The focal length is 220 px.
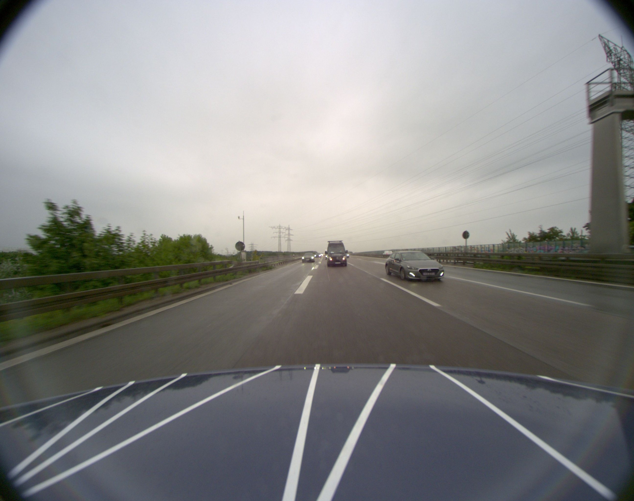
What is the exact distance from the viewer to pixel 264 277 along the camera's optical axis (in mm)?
14505

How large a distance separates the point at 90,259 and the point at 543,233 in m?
59.6

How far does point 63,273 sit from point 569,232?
63.8 meters

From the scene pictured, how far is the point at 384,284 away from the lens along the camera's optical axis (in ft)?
33.8

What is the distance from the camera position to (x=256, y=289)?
397 inches

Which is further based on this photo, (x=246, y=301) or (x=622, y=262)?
(x=622, y=262)

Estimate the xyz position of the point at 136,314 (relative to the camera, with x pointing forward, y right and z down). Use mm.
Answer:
(6180, -5045, 1701)

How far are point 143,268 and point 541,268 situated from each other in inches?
838

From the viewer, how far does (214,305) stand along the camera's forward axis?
284 inches

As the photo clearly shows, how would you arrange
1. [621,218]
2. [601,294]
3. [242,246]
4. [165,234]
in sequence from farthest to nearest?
[165,234]
[242,246]
[621,218]
[601,294]

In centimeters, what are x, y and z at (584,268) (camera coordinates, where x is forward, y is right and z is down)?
(939, 1124, 65)

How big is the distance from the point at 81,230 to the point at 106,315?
291 inches

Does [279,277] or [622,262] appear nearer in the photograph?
[622,262]

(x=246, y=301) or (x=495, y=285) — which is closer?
(x=246, y=301)

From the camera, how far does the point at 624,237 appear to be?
9298 mm

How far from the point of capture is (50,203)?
31.1ft

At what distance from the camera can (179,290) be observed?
913cm

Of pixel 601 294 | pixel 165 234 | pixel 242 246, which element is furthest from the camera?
pixel 165 234

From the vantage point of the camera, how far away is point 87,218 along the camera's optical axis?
10463mm

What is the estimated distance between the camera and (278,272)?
18303 millimetres

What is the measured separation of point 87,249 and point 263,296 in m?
7.46

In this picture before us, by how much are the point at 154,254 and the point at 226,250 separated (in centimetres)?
818

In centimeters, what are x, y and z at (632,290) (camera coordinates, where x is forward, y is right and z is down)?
(791, 1117, 131)
